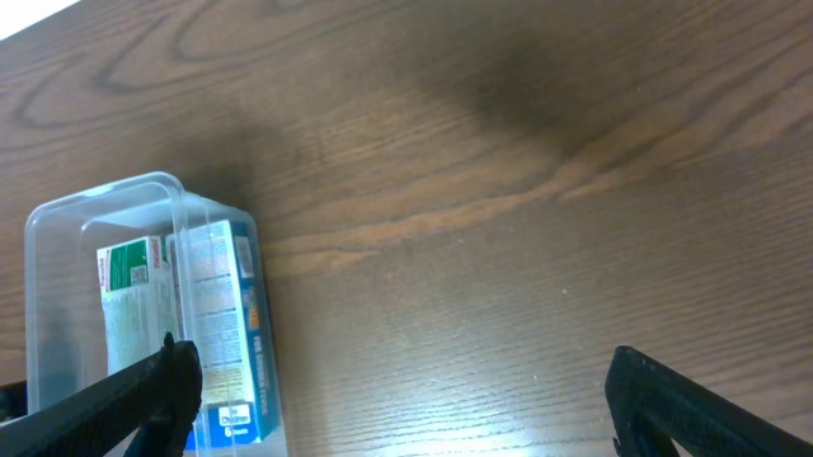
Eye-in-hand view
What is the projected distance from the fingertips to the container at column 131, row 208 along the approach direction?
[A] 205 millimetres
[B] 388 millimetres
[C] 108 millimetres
[A]
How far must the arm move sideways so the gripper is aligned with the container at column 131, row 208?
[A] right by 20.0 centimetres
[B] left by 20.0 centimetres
[B]
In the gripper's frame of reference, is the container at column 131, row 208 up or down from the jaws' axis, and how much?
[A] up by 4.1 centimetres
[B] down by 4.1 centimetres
[B]
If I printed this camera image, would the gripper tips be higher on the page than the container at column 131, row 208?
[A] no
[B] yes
[A]
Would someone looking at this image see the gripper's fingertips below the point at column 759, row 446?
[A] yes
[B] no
[B]
